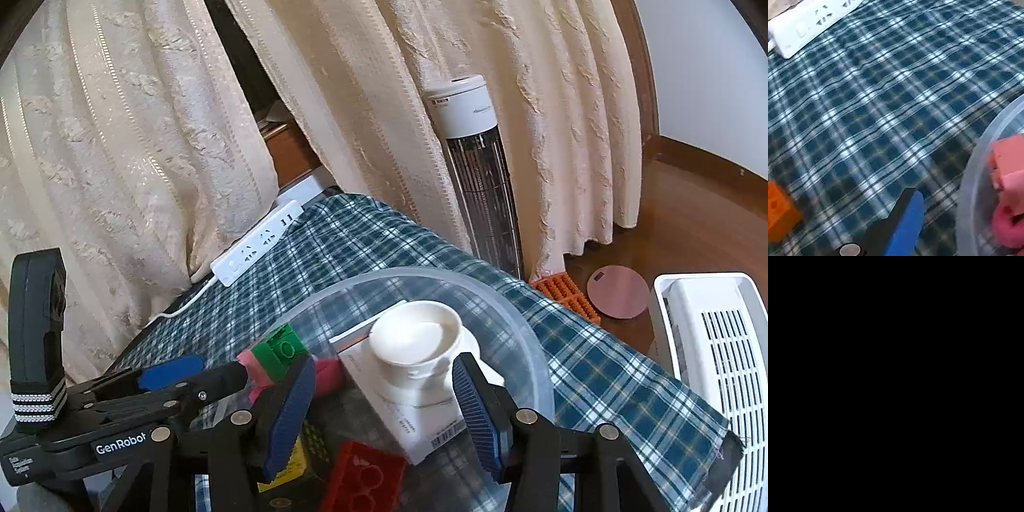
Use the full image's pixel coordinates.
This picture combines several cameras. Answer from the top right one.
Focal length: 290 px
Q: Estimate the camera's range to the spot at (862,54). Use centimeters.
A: Approx. 29.4 centimeters.
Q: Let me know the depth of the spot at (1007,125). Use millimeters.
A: Approx. 170 millimeters.
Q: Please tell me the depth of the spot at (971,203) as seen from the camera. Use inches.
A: Approx. 5.7 inches.
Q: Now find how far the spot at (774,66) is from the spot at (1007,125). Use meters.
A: Approx. 0.276 meters.
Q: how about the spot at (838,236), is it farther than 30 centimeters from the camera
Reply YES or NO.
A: NO.
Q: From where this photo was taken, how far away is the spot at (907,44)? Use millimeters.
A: Approx. 288 millimeters.
